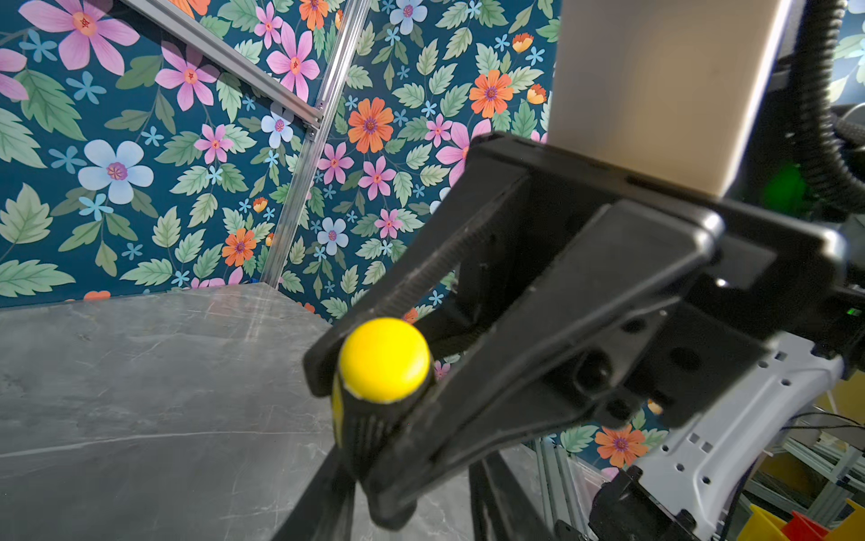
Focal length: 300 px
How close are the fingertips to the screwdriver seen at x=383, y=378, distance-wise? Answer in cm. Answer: around 4.2 centimetres
